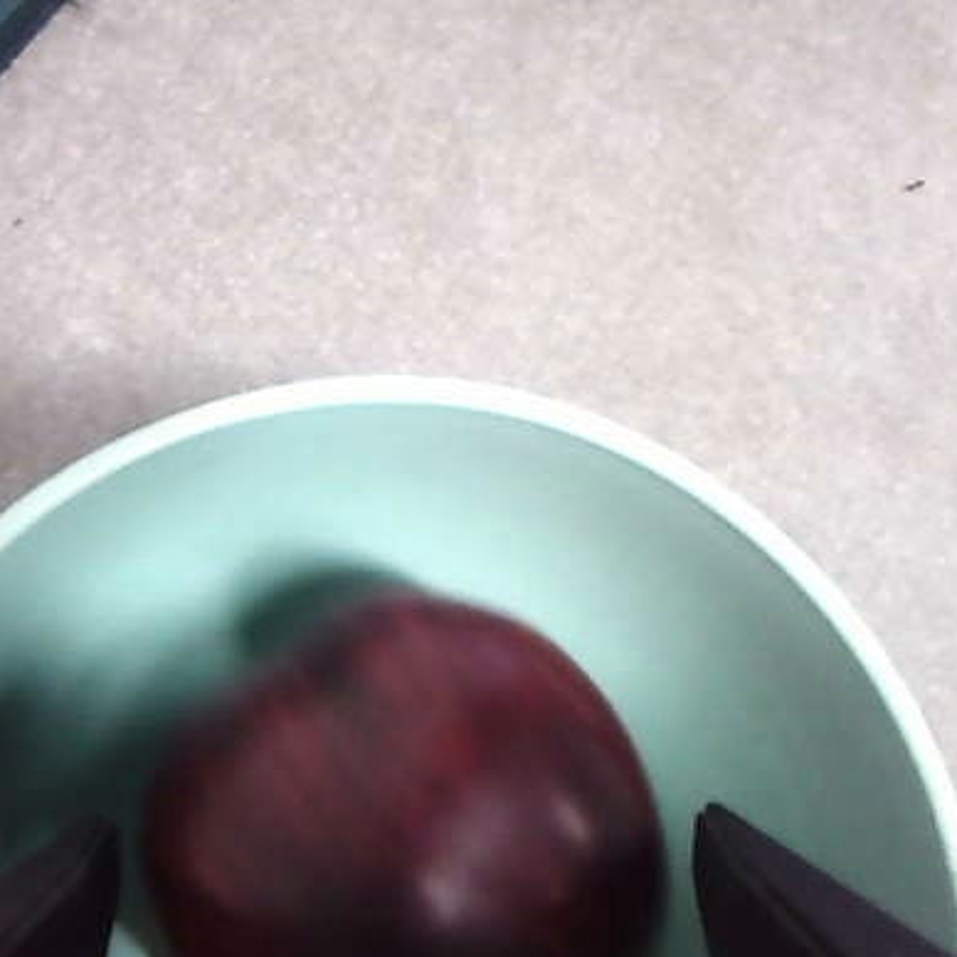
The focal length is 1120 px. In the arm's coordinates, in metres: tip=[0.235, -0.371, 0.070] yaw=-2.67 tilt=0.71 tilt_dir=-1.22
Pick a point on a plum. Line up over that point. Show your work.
Plum: pixel (405, 854)
Going straight down, the gripper lands at: (419, 843)
Offset right in the image ≈ -0.004 m
Offset up in the image ≈ -0.004 m
Image right, in the arm's axes = (cos(yaw), sin(yaw)) = (cos(-2.67), sin(-2.67)) = (-0.891, -0.454)
Image up, in the arm's axes = (-sin(yaw), cos(yaw)) = (0.454, -0.891)
Move = offset right × image right + offset up × image up = -0.004 × (-0.891, -0.454) + (-0.004) × (0.454, -0.891) = (0.002, 0.005) m
New position = tip + move = (0.235, -0.371) + (0.002, 0.005) = (0.237, -0.366) m
Distance to move = √(0.002² + 0.005²) = 0.005 m
Already lined up (within 0.02 m)? 0.005 < 0.02, so yes
